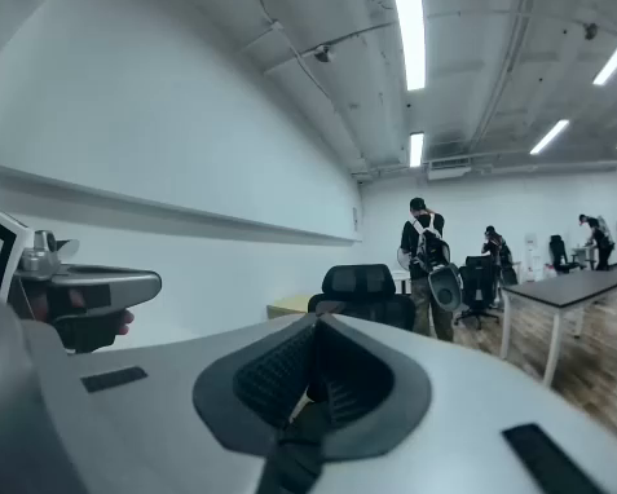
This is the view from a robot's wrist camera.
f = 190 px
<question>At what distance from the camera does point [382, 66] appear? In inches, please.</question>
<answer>Maybe 62.3 inches.</answer>
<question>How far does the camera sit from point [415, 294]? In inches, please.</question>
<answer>Its depth is about 74.5 inches.</answer>
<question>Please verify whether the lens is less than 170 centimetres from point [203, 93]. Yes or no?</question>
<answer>yes</answer>
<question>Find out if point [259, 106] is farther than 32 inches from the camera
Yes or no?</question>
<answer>yes</answer>
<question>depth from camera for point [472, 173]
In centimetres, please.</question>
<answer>It's roughly 345.0 centimetres from the lens.</answer>
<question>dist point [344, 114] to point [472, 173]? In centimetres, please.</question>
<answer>Roughly 344.5 centimetres.</answer>
